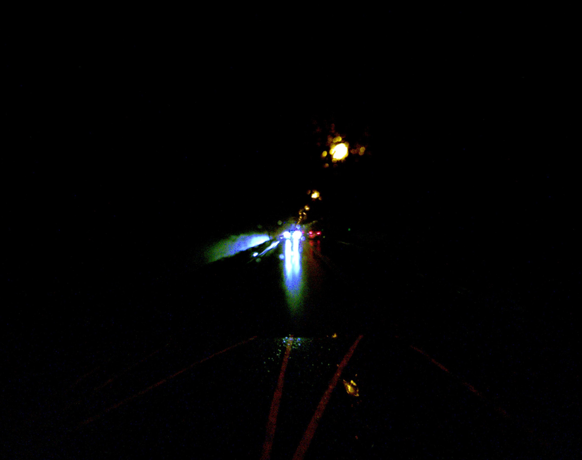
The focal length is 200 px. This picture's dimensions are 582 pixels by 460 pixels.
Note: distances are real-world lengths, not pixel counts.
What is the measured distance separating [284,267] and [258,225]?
1193 centimetres

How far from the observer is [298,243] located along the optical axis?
2368 cm

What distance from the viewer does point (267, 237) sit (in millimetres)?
27023

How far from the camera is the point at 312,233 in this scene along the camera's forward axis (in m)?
32.0

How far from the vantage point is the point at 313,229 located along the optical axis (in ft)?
106

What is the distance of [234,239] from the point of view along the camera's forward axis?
1237 cm

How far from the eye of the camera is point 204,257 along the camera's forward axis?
8005 mm

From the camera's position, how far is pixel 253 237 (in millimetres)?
17773

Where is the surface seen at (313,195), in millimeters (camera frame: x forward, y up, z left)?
(19578, 3480, -2078)

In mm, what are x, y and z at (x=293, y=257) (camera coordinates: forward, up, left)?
(12142, -1507, -68)

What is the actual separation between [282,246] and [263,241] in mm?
2823

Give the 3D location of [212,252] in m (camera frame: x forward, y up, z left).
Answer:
(8.72, -0.85, 3.42)

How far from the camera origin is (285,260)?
1111 cm

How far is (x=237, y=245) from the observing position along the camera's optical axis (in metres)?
12.9
